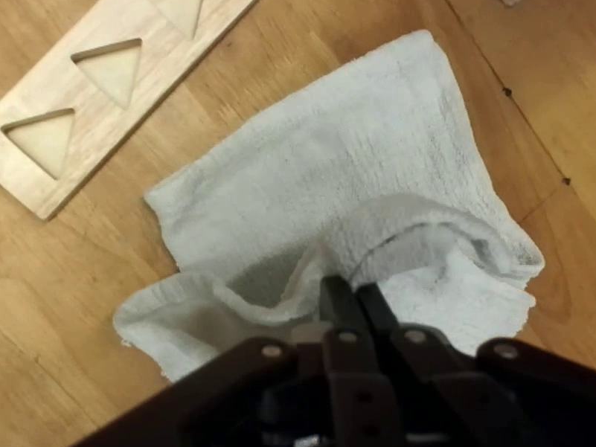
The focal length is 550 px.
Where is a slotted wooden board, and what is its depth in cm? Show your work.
Pixel: (132, 47)
Endpoints: (80, 19), (162, 97)
Span in the image = √((162 - 80)² + (97 - 19)²) = 113 px
True span ≈ 5.3 cm
Depth = focal length × true span / span in the image = 550 × 5.3 / 113 = 25.8 cm
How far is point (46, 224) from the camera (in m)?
0.279
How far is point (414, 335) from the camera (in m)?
0.127
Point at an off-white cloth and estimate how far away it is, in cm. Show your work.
Pixel: (340, 189)
Endpoints: (129, 342), (486, 171)
Span in the image = √((486 - 129)² + (342 - 171)²) = 396 px
True span ≈ 22.3 cm
Depth = focal length × true span / span in the image = 550 × 22.3 / 396 = 31.0 cm
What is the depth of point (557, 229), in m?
0.347
